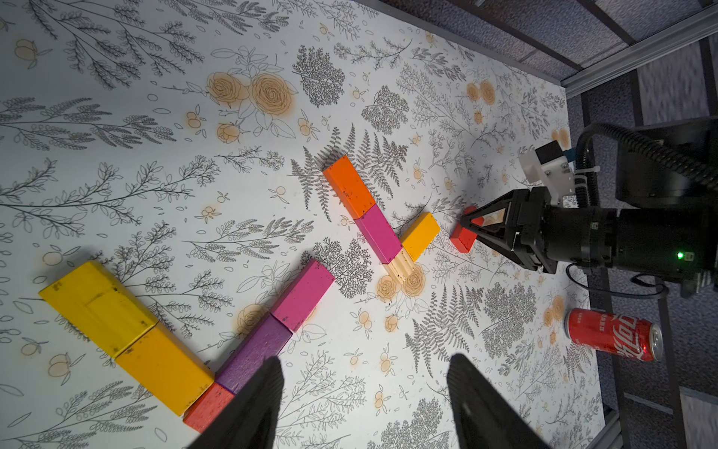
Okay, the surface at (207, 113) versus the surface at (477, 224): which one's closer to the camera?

the surface at (207, 113)

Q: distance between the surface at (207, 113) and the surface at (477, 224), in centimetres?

35 centimetres

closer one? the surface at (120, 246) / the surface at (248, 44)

the surface at (120, 246)

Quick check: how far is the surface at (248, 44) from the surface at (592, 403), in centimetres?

83 centimetres

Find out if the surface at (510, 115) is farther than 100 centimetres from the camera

no

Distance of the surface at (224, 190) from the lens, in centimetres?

23 centimetres

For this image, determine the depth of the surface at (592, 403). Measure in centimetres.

53 centimetres

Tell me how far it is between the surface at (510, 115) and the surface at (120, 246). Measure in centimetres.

56 centimetres

